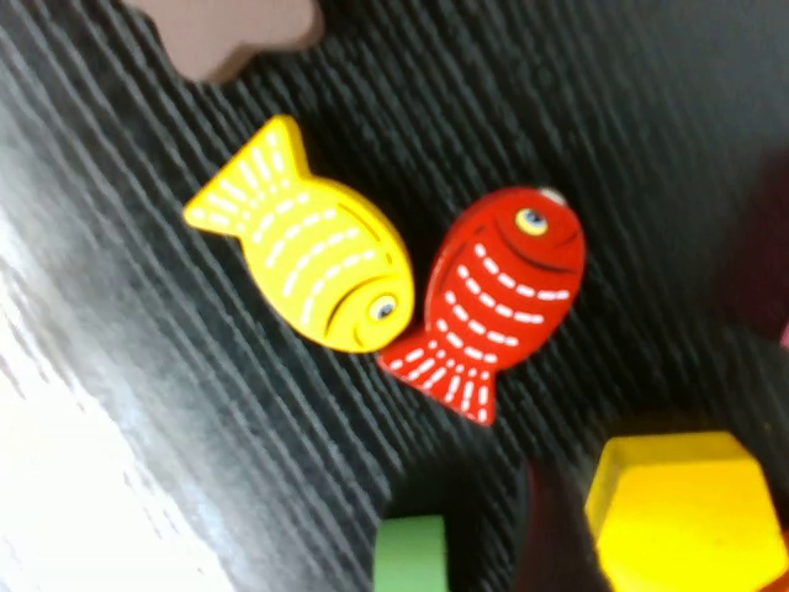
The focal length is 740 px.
Question: need width of the red fish @ [493, 297]
[millimeters]
Answer: roughly 23 mm

Question: need width of the yellow fish @ [310, 264]
[millimeters]
Answer: roughly 24 mm

Question: What is the true length of the red fish @ [493, 297], not its size in pixels in millimeters?
Answer: roughly 40 mm

Question: Okay, and how long is the yellow fish @ [310, 264] in millimeters?
Answer: roughly 41 mm

